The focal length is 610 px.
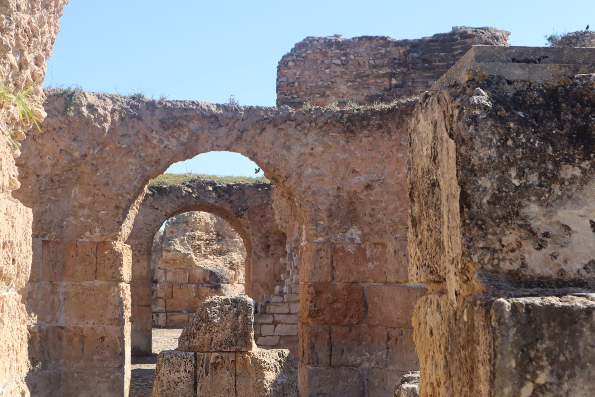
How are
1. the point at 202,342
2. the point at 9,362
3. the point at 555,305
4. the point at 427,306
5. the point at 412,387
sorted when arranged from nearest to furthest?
the point at 555,305 → the point at 427,306 → the point at 9,362 → the point at 412,387 → the point at 202,342

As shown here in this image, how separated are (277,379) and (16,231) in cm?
329

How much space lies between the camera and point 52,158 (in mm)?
7450

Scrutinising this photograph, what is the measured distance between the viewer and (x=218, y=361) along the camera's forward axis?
17.5 ft

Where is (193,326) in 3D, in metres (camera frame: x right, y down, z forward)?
(-0.94, 1.16, 5.50)

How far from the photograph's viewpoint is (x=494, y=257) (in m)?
1.66

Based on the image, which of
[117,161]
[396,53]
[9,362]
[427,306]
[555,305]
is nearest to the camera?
[555,305]

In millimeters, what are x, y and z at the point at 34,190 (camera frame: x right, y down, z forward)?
(-3196, -94, 7379)

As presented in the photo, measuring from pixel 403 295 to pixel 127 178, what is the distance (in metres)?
3.81

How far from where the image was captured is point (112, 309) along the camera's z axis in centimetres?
753

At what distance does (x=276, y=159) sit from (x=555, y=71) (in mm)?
6300

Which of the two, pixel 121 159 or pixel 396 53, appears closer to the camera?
pixel 121 159

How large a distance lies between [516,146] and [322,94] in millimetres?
11253

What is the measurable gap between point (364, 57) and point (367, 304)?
22.2 feet

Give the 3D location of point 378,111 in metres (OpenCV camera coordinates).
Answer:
(1.08, -1.16, 8.16)

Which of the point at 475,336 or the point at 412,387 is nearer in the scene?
the point at 475,336

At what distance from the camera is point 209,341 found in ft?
17.7

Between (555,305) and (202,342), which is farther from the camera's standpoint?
(202,342)

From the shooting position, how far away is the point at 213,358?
5.35m

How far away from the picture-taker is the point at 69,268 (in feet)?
24.7

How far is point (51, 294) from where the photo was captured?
24.5 ft

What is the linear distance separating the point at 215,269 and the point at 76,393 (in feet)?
33.3

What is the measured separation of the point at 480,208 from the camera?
1674 millimetres
